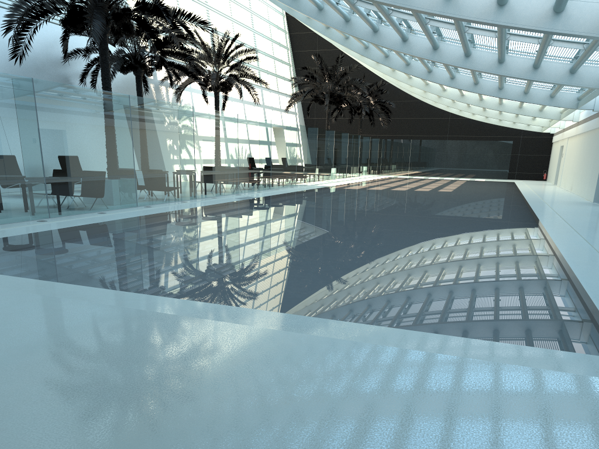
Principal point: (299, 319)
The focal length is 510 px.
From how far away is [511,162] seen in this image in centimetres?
3724

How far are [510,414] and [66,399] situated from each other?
2.55 meters

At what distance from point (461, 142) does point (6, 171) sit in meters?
33.8

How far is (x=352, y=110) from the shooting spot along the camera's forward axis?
30534 mm

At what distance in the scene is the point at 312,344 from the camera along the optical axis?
12.8ft

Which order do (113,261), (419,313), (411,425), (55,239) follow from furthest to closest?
(55,239)
(113,261)
(419,313)
(411,425)

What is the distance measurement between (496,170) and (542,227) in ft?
91.3

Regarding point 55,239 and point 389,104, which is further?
point 389,104

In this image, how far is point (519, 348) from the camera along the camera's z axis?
4.04 meters

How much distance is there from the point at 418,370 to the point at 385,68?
2724 centimetres

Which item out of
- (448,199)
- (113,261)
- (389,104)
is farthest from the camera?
(389,104)

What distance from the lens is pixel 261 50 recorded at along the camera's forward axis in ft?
115

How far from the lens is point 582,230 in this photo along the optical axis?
10761 mm

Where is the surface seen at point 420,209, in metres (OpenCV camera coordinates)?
(3.53, -3.22, 14.89)

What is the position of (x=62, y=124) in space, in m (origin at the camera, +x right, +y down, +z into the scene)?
(-4.88, -4.01, 10.51)

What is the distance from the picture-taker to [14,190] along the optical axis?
9.67 metres

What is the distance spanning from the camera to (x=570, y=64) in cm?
1400

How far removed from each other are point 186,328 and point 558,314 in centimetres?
355

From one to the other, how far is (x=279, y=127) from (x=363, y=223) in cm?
1117

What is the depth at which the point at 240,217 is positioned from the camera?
11.8m

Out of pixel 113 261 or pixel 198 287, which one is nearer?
pixel 198 287

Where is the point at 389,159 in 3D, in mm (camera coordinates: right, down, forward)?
(6900, -12180, 38935)

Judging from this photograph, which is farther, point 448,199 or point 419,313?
point 448,199
